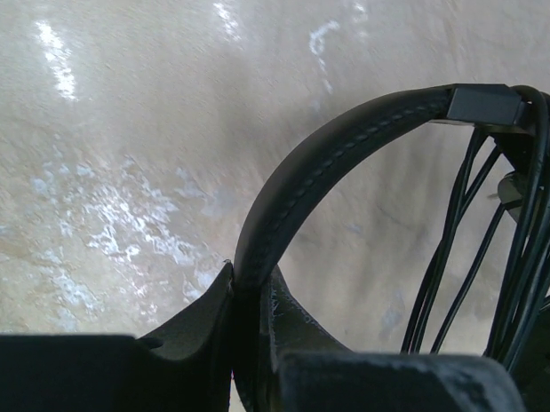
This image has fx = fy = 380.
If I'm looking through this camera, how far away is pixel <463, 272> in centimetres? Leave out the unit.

25.1

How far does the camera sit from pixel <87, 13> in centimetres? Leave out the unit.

17.1

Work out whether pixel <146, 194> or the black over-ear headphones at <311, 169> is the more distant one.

pixel <146, 194>

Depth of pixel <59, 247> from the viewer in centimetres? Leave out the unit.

20.4

